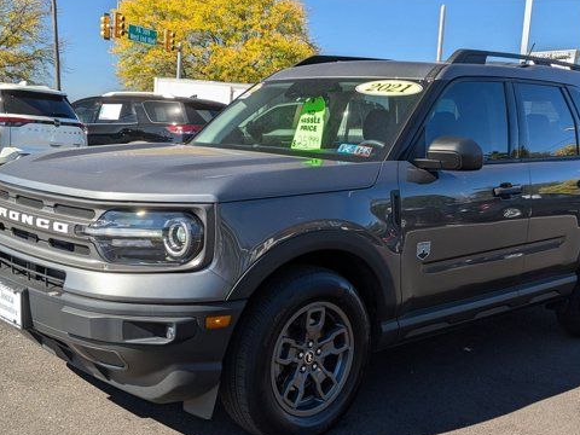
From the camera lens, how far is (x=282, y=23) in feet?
135

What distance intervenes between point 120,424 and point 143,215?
3.85 feet

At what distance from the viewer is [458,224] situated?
11.7 ft

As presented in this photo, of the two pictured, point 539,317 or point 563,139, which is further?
point 539,317

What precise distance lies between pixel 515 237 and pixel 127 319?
96.9 inches

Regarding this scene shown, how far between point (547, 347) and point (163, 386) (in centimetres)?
315

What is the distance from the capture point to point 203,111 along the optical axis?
12.7 m

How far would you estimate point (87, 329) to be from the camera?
2.60 m

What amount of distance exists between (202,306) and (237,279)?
0.18 m

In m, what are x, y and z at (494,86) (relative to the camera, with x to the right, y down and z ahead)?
(1.26, -0.80, 4.05)

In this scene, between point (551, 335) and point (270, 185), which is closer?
point (270, 185)

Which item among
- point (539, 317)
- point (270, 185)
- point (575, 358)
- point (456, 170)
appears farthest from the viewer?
point (539, 317)

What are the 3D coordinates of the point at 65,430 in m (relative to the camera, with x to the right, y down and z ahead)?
(-1.06, 1.01, 3.10)

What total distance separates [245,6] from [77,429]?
40611mm

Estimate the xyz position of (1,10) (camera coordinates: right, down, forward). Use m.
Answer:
(-12.97, -9.32, 30.16)

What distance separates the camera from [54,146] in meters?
9.93

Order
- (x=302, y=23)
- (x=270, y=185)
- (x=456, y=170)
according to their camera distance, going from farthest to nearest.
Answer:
(x=302, y=23), (x=456, y=170), (x=270, y=185)

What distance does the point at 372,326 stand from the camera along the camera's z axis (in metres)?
3.38

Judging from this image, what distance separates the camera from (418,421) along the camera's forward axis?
339cm

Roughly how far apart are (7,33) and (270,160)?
3093 centimetres

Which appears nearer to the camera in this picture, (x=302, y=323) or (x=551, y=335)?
(x=302, y=323)

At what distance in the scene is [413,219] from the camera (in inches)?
132

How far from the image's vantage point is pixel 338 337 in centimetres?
321
